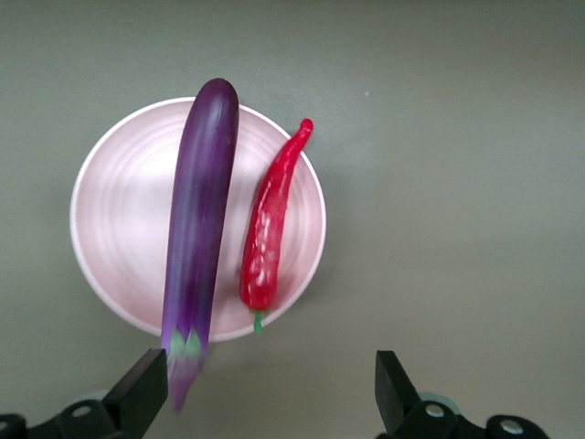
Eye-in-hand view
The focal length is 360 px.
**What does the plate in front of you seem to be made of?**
Smooth ceramic or plastic

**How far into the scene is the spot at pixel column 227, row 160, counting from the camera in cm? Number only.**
24.8

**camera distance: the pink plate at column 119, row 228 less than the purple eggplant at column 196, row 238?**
nope

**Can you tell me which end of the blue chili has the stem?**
The chili is red; its stem is at the bottom end.

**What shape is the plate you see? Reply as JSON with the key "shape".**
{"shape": "round"}

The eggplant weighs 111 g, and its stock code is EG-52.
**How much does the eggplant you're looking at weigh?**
111 g

